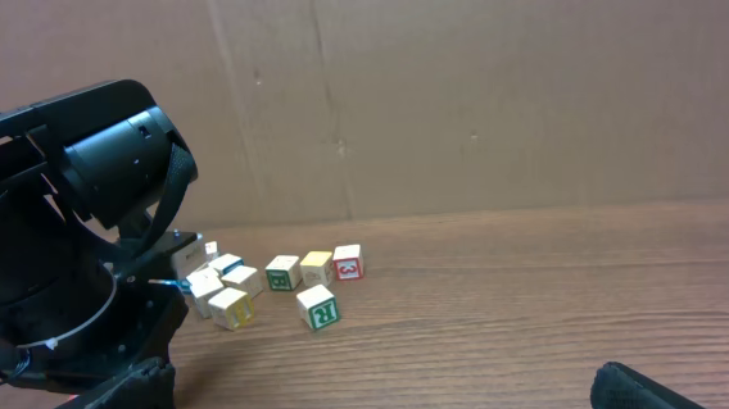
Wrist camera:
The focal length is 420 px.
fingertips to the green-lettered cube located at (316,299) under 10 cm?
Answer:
No
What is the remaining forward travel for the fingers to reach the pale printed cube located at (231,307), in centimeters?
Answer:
Roughly 27.8 cm
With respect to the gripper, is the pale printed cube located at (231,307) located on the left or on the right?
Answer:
Left
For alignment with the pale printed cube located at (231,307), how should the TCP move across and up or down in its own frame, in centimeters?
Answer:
Left: 16.7 cm and down: 17.6 cm
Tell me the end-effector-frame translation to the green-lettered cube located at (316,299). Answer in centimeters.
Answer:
Left: 7.8 cm, down: 16.1 cm and forward: 27.0 cm
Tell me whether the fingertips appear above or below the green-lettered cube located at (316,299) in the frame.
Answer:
Below
